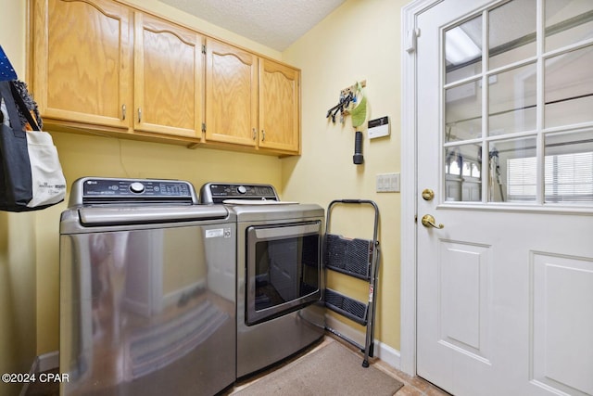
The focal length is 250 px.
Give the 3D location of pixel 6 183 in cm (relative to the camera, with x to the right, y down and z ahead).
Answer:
(-85, -4, 73)

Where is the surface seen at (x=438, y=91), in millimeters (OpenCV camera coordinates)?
(789, -591, 1374)

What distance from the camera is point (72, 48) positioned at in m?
1.36

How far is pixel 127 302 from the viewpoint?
1.07 meters

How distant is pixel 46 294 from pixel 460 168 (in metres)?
2.57

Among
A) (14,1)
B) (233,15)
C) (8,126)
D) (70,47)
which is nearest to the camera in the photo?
(8,126)

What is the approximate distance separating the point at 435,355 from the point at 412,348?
122 mm

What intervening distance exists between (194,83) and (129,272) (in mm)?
1288

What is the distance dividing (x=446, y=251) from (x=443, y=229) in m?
0.12

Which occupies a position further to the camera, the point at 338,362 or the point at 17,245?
the point at 338,362

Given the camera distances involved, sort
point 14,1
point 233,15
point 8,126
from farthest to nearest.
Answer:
point 233,15 → point 14,1 → point 8,126

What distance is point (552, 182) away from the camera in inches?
41.2

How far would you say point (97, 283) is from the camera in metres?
1.01

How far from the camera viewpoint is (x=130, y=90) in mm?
1515

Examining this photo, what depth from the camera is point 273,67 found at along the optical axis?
212 centimetres

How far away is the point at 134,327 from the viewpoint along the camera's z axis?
109 centimetres

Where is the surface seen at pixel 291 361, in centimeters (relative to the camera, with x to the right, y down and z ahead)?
(-3, 106, 162)

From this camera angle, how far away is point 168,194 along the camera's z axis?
1.62 metres

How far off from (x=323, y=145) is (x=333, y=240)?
79 cm

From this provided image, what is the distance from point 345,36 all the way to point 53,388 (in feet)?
9.56

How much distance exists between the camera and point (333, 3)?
73.8 inches

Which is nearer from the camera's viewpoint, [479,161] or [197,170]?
[479,161]
